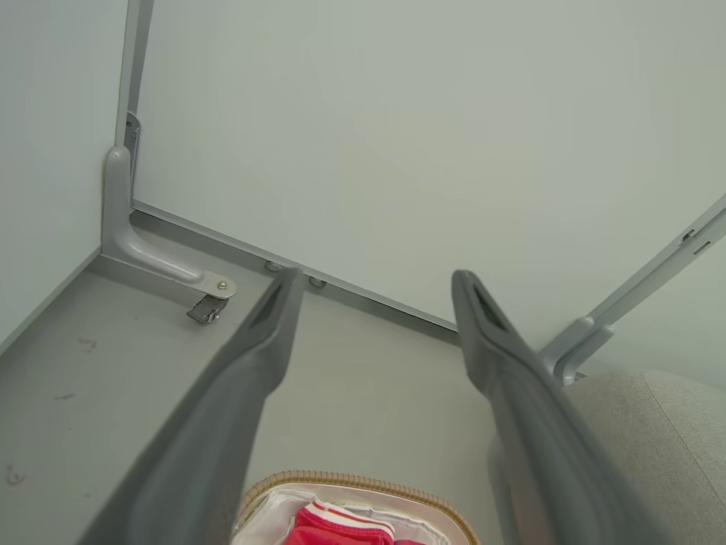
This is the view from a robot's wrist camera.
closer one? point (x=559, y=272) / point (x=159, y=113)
Between point (x=559, y=272) and point (x=159, y=113), the one closer to the camera is point (x=159, y=113).
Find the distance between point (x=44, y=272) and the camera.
Point (x=44, y=272) is at a depth of 43.7cm.
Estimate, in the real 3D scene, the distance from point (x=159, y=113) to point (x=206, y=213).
The Euclidean distance from point (x=159, y=113) to point (x=206, y=213) measures 18.2cm.
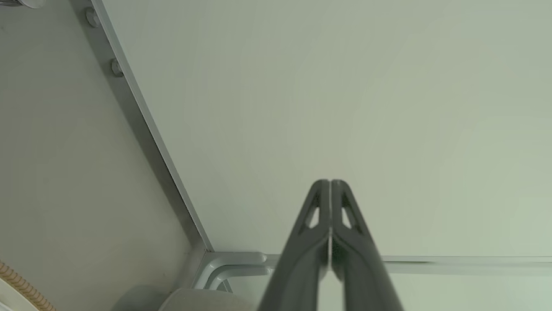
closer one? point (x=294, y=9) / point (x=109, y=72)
Between point (x=294, y=9) and point (x=109, y=72), the one closer to the camera is point (x=294, y=9).
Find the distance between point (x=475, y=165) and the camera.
Point (x=475, y=165) is at a depth of 58.0cm.
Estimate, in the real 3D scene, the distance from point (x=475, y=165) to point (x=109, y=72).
The Euclidean distance from point (x=475, y=165) to point (x=109, y=72) measures 80.8cm.
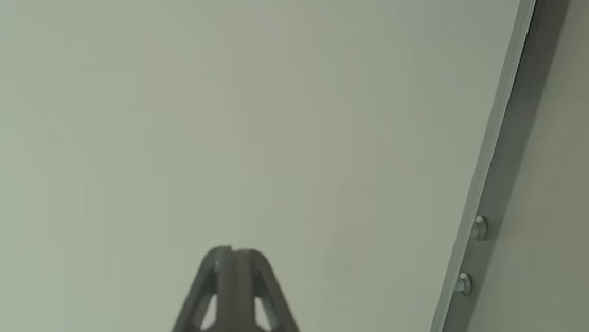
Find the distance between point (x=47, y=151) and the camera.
Point (x=47, y=151) is at a depth of 61.3cm.
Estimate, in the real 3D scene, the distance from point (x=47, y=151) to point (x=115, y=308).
The Euclidean distance from point (x=47, y=151) to point (x=115, y=308) measures 25.4cm.
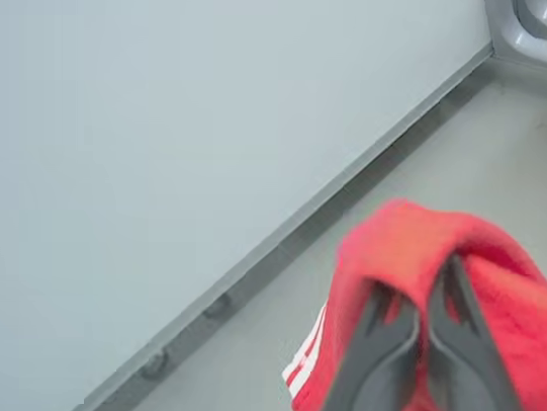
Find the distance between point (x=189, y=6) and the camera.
Point (x=189, y=6) is at a depth of 49.0cm.
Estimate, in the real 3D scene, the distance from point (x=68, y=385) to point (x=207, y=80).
The Euclidean distance from point (x=68, y=385) to point (x=207, y=80) measures 35.3cm.
